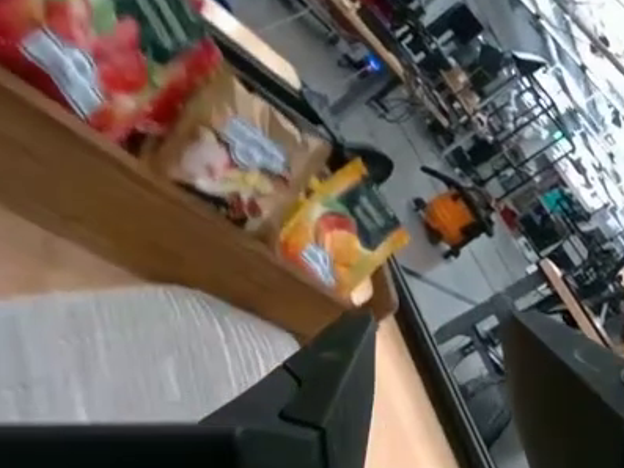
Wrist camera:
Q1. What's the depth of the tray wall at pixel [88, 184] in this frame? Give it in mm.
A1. approx. 218 mm

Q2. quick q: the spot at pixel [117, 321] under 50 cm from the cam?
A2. yes

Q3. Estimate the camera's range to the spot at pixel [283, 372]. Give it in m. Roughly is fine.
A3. approx. 0.07 m

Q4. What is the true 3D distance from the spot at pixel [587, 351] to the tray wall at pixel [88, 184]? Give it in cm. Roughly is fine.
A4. approx. 20 cm

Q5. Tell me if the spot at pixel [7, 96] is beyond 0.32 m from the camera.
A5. no

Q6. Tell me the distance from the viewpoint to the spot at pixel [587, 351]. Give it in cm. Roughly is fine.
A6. approx. 7 cm

